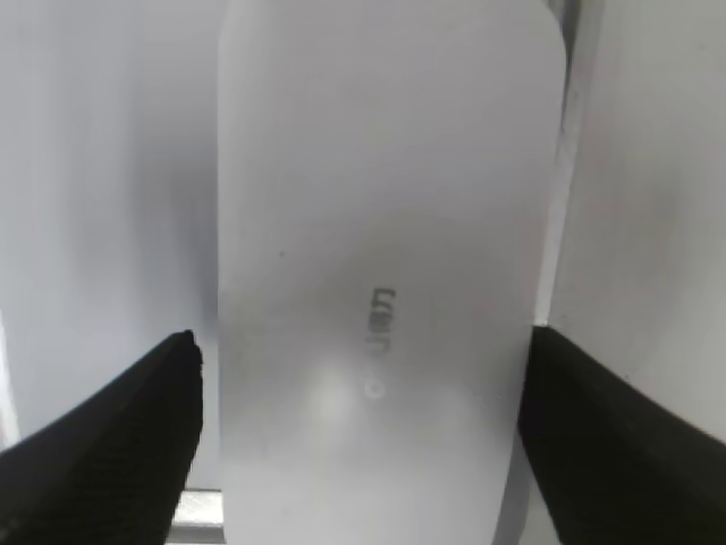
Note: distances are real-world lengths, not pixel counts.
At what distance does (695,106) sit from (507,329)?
0.078 metres

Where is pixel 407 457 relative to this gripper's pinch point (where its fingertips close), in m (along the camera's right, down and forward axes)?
(0.010, 0.020, 0.002)

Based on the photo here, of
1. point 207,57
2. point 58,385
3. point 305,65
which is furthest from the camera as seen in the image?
point 58,385

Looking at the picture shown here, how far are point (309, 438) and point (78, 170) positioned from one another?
0.083 meters

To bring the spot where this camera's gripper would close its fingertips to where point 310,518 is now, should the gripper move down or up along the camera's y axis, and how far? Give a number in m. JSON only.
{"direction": "down", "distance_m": 0.035}

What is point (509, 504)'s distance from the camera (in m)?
0.156

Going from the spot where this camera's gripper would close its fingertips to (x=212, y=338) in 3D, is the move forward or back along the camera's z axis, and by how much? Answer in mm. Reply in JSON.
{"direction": "forward", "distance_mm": 26}

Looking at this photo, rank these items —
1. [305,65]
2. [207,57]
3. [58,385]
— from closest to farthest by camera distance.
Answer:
[305,65], [207,57], [58,385]

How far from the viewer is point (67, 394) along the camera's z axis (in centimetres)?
15.2

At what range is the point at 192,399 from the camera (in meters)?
0.112

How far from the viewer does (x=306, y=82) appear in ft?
0.337

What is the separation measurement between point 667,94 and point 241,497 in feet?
0.456

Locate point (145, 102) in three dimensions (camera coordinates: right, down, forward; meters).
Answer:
(-0.051, -0.034, 0.129)

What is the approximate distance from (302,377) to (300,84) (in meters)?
0.059

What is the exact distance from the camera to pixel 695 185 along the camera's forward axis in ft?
0.474

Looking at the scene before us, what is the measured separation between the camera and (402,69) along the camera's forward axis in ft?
0.337

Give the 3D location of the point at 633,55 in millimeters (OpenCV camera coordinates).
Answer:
(64, -47, 135)

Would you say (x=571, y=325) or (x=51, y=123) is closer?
(x=51, y=123)

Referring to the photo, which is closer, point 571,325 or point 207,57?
point 207,57

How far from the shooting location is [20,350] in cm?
14.8

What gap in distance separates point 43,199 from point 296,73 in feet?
0.249

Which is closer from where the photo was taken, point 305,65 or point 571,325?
point 305,65

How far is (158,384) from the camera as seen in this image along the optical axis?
0.310 feet

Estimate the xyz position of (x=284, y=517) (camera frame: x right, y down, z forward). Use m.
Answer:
(-0.019, 0.060, 0.128)

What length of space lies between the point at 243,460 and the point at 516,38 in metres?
0.103

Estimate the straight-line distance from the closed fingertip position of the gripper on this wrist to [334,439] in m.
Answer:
0.016

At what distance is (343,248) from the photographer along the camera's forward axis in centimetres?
10.9
